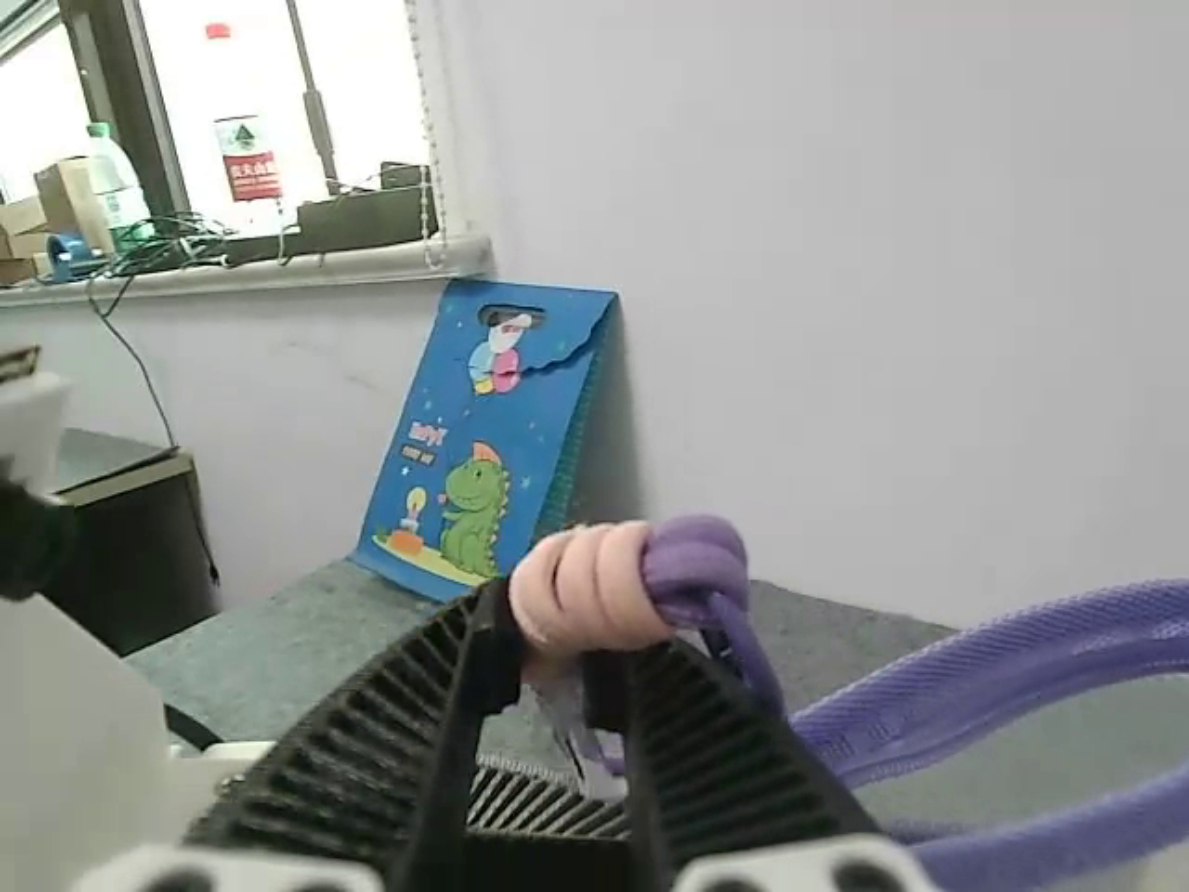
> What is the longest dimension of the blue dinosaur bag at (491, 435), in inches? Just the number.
10.3
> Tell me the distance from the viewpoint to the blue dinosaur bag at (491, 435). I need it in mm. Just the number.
662
